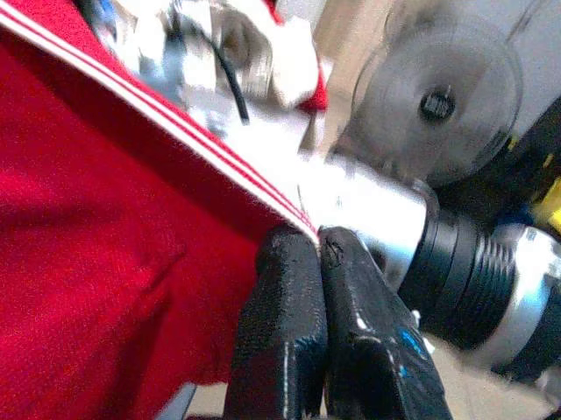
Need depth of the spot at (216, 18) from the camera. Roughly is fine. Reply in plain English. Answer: That's 498 millimeters.
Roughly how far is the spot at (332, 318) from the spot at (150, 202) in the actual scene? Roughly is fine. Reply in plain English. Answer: The distance is about 66 millimeters.
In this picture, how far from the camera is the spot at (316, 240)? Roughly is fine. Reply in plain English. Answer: Estimated at 81 millimeters.
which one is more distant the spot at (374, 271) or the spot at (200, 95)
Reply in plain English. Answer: It would be the spot at (200, 95).
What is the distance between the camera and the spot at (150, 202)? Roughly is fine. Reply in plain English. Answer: Roughly 103 millimeters from the viewpoint.
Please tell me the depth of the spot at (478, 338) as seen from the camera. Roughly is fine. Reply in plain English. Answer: Close to 153 millimeters.
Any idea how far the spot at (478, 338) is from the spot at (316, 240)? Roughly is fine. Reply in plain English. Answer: Roughly 116 millimeters.
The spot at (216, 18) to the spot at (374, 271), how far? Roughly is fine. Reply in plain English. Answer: Somewhere around 527 millimeters.
